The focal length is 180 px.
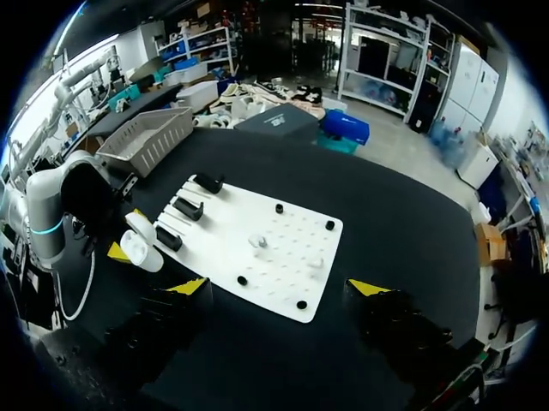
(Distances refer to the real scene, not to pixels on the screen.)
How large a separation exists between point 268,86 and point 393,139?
5.667 ft

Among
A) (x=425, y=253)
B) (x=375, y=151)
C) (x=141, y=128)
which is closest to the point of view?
(x=425, y=253)

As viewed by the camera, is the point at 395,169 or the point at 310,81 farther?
the point at 310,81

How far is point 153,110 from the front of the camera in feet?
3.024

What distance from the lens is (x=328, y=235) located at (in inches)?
10.00

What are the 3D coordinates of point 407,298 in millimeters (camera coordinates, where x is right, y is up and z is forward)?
(61, -39, 62)

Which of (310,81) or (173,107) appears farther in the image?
(310,81)

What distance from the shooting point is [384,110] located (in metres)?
2.306

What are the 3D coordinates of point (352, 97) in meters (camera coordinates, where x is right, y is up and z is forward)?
(1.202, 1.905, 2.282)

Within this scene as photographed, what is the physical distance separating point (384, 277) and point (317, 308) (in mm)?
110

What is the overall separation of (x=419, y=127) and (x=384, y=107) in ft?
2.115

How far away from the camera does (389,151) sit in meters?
1.628

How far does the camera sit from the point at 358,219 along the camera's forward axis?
10.89 inches

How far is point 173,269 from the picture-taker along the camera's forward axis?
23.6cm

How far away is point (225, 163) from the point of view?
0.361 metres

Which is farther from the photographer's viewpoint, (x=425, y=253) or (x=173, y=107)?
(x=173, y=107)

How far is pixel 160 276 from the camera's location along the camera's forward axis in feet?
0.752

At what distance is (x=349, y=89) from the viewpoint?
7.531 ft

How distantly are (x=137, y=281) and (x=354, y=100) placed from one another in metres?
3.381

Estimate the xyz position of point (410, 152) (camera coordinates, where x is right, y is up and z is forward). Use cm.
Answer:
(157.7, 74.6, 164.6)

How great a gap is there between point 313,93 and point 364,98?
1.929 m

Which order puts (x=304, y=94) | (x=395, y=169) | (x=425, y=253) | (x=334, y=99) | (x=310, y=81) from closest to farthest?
1. (x=425, y=253)
2. (x=304, y=94)
3. (x=395, y=169)
4. (x=334, y=99)
5. (x=310, y=81)

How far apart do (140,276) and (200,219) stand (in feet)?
0.493
